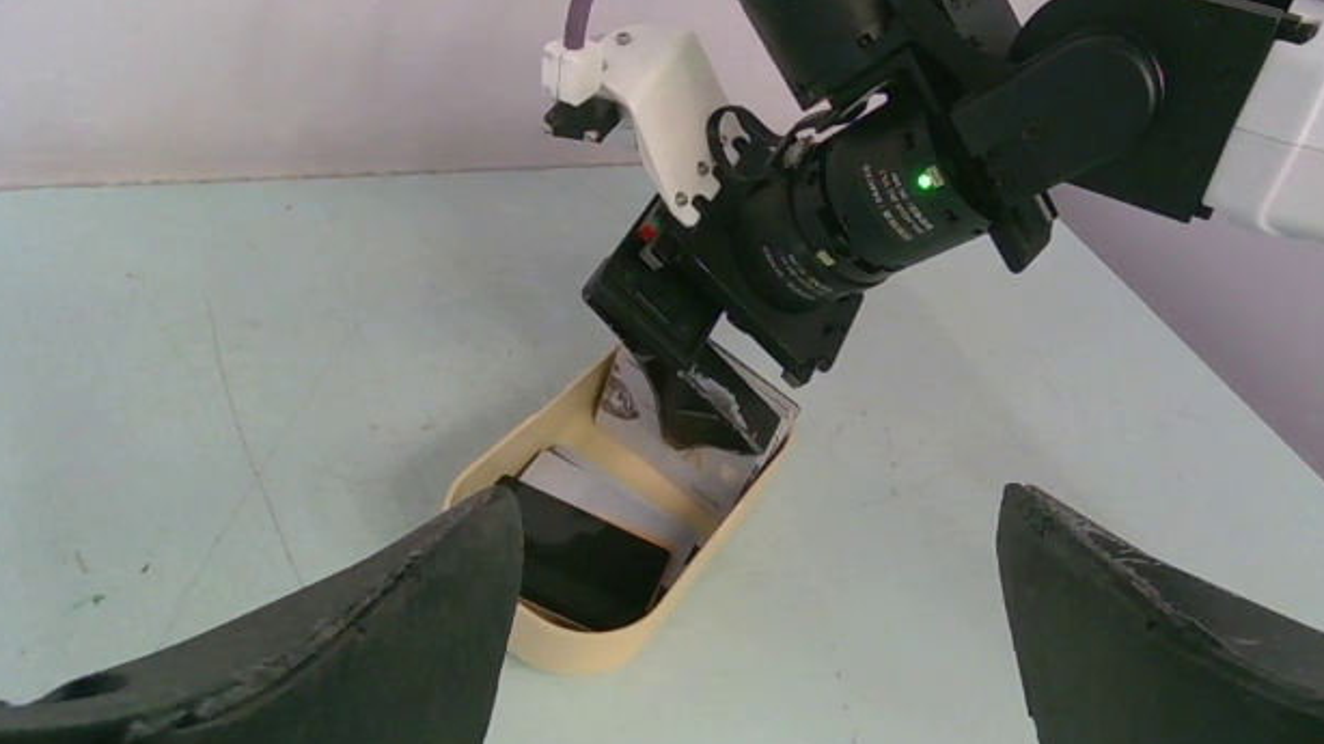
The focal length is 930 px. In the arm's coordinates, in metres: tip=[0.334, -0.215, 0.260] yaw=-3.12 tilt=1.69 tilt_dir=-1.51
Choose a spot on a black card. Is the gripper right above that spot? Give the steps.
Black card: pixel (594, 566)
Spot straight below the gripper: below the image
Error right in the image ≈ 0.000 m
Error up in the image ≈ 0.150 m
Image right, in the arm's axes = (cos(yaw), sin(yaw)) = (cos(-3.12), sin(-3.12)) = (-1.000, -0.022)
Image up, in the arm's axes = (-sin(yaw), cos(yaw)) = (0.022, -1.000)
Move = error right × image right + error up × image up = 0.000 × (-1.000, -0.022) + 0.150 × (0.022, -1.000) = (0.003, -0.150) m
New position = tip + move = (0.334, -0.215) + (0.003, -0.150) = (0.337, -0.365) m
Length of the move = √(0.003² + (-0.150)²) = 0.150 m
Lined up (within 0.02 m)? 0.150 ≥ 0.02, so no
